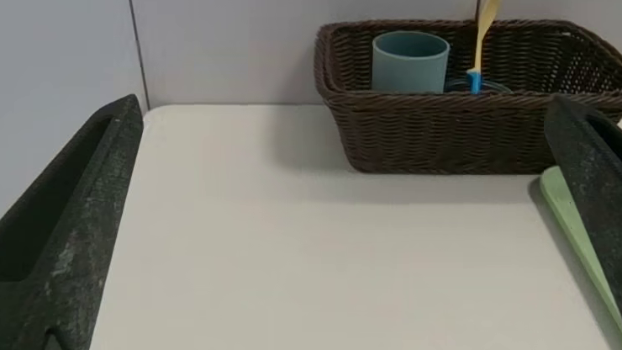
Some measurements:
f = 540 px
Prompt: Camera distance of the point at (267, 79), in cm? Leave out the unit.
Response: 66.3

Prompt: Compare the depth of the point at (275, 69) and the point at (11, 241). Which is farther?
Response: point at (275, 69)

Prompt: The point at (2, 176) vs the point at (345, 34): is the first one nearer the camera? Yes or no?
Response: Yes.

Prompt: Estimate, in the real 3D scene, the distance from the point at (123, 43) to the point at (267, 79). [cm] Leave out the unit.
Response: 17.4

